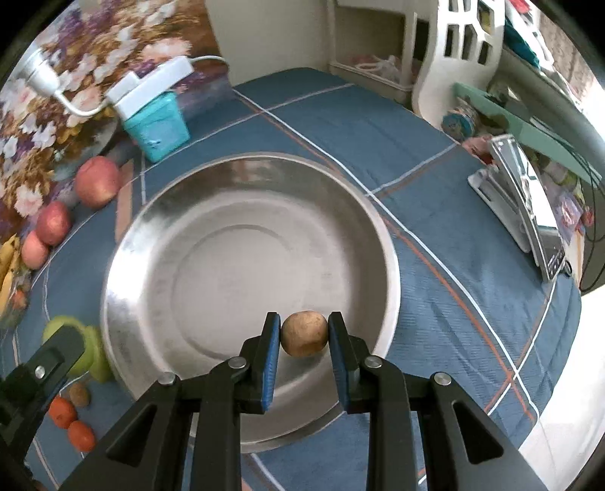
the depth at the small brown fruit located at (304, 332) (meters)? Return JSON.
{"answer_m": 0.113}
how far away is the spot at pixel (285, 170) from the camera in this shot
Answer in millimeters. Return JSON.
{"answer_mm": 189}
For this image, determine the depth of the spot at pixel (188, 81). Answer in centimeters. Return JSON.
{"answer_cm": 25.2}
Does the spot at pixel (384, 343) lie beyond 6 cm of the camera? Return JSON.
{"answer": true}
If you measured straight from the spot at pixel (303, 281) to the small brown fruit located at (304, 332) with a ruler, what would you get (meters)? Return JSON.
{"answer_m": 0.060}
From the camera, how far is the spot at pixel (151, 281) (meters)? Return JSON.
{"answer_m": 0.177}
